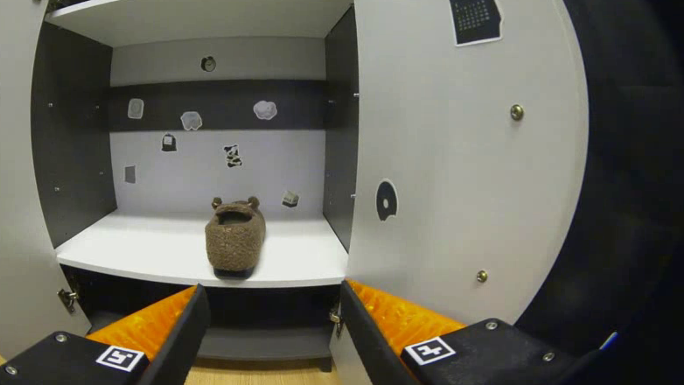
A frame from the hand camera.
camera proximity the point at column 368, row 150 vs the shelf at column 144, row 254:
The point at column 368, row 150
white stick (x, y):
White stick not visible
